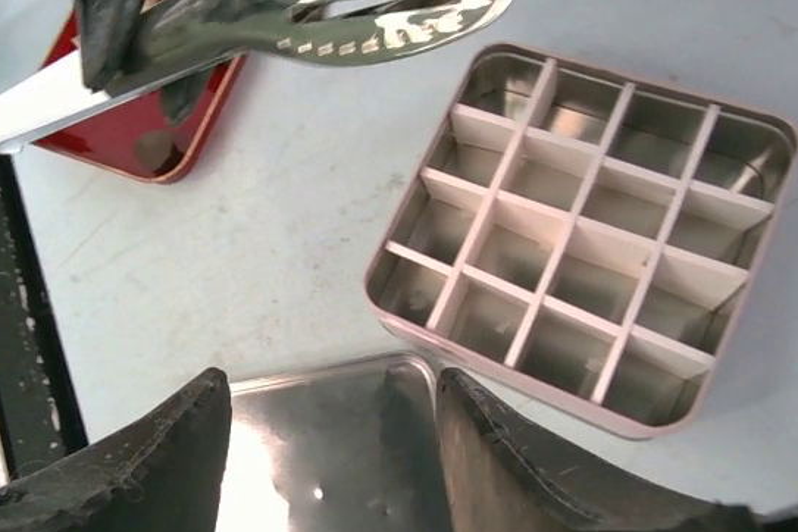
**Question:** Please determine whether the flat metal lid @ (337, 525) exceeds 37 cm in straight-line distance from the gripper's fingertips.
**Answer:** no

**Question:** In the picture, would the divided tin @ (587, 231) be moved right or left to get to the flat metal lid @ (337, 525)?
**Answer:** left

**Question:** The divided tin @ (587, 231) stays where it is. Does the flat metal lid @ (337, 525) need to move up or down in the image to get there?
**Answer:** up

